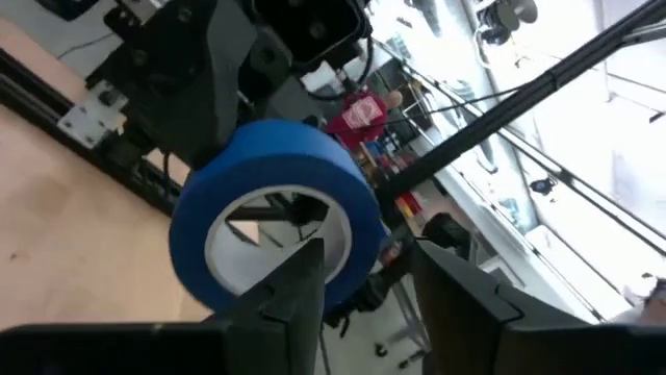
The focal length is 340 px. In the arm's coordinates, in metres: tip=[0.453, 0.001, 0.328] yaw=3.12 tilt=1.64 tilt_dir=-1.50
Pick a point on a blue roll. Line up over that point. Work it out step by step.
Blue roll: at (281, 154)
Where the gripper would land: below the image
Offset right in the image ≈ -0.041 m
Offset up in the image ≈ -0.018 m (measured parallel to the ground, though from here the point appears above the landing spot)
Image right, in the arm's axes = (cos(yaw), sin(yaw)) = (cos(3.12), sin(3.12)) = (-1.000, 0.022)
Image up, in the arm's axes = (-sin(yaw), cos(yaw)) = (-0.022, -1.000)
Move = offset right × image right + offset up × image up = -0.041 × (-1.000, 0.022) + (-0.018) × (-0.022, -1.000) = (0.041, 0.017) m
New position = tip + move = (0.453, 0.001) + (0.041, 0.017) = (0.494, 0.018) m
Length of the move = √(0.041² + 0.017²) = 0.044 m
Lined up already (within 0.02 m)? 0.044 ≥ 0.02, so no
